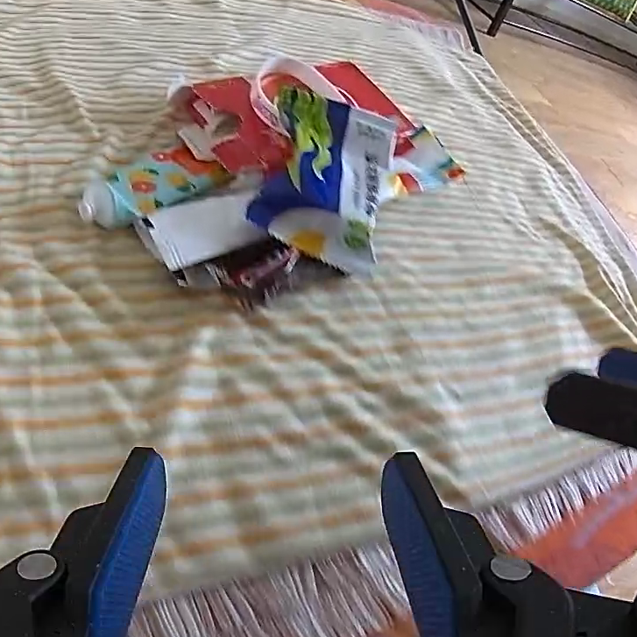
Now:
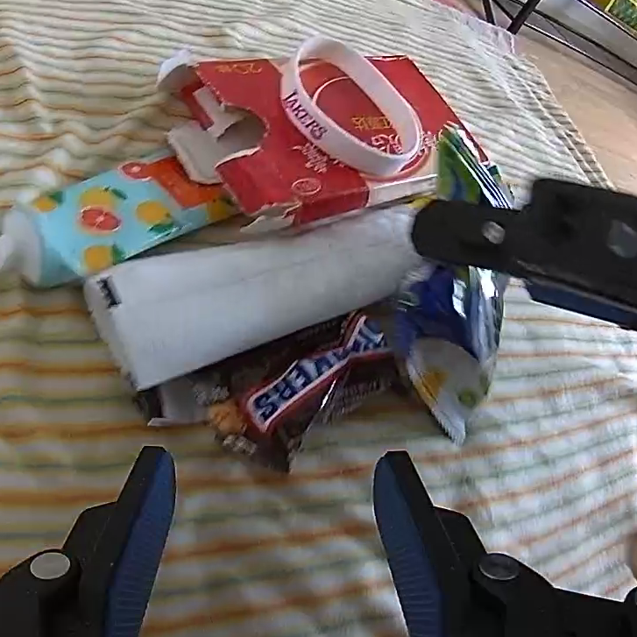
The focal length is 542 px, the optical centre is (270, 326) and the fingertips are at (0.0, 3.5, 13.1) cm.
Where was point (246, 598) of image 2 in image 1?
[243, 388]
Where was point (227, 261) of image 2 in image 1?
[224, 202]
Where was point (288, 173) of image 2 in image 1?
[258, 149]
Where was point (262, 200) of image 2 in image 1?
[241, 165]
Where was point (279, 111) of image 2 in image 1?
[250, 111]
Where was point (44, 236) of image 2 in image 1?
[115, 198]
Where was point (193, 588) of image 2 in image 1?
[210, 382]
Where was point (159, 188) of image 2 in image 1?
[177, 165]
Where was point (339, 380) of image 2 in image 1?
[297, 259]
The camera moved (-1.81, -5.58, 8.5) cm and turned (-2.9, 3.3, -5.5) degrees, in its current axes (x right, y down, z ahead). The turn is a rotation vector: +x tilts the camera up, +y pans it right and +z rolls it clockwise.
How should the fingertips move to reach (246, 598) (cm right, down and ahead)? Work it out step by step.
Same point in image 1: (243, 388)
Lens distortion: too large to triangulate
Estimated depth ≈ 12.5 cm
Right of the camera ≈ -0.6 cm
Down from the camera ≈ 6.9 cm
From the fingertips = (right, down, depth) − fingertips = (-0.6, 6.9, 12.5) − (0.0, 3.5, 13.1) = (-0.6, 3.4, -0.6) cm
Between the fingers? no
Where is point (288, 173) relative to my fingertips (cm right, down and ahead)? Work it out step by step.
Same point in image 1: (258, 149)
Lens distortion: too large to triangulate
Estimated depth ≈ 17.6 cm
Right of the camera = (x − centre x) × depth / focal length = (288 − 270) × 17.6 / 542 = 0.6 cm
Down from the camera = (y − centre y) × depth / focal length = (173 − 326) × 17.6 / 542 = -5.0 cm
From the fingertips = (right, down, depth) − fingertips = (0.6, -5.0, 17.6) − (0.0, 3.5, 13.1) = (0.6, -8.5, 4.5) cm
Between the fingers? no
